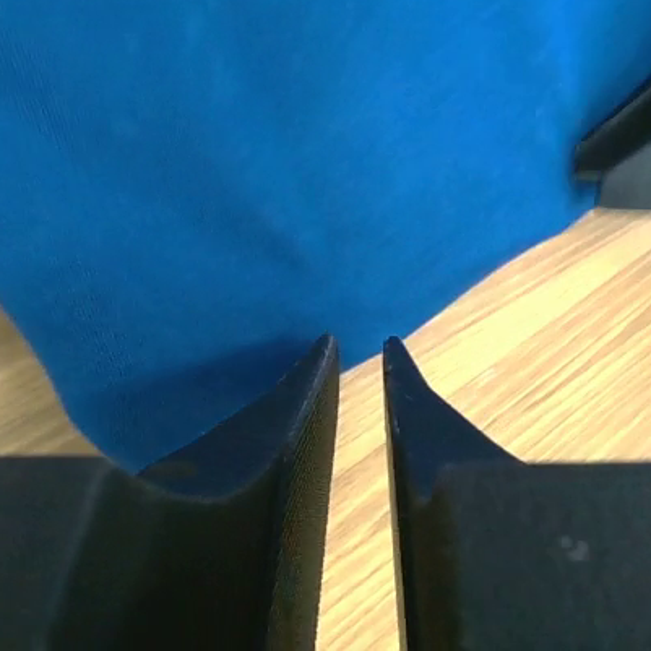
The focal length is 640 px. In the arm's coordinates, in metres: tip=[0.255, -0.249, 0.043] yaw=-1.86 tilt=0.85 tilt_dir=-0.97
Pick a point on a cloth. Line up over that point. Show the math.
Cloth: pixel (223, 119)
Spot straight below the gripper: (302, 319)
Error right in the image ≈ -0.020 m
Error up in the image ≈ 0.053 m
Image right, in the arm's axes = (cos(yaw), sin(yaw)) = (cos(-1.86), sin(-1.86)) = (-0.285, -0.958)
Image up, in the arm's axes = (-sin(yaw), cos(yaw)) = (0.958, -0.285)
Move = error right * image right + error up * image up = -0.020 * (-0.285, -0.958) + 0.053 * (0.958, -0.285) = (0.056, 0.004) m
Target = tip + move = (0.255, -0.249) + (0.056, 0.004) = (0.311, -0.245) m
Distance to move = sqrt(0.056^2 + 0.004^2) = 0.056 m
Lined up before the move (within 0.02 m)? 0.056 >= 0.02, so no
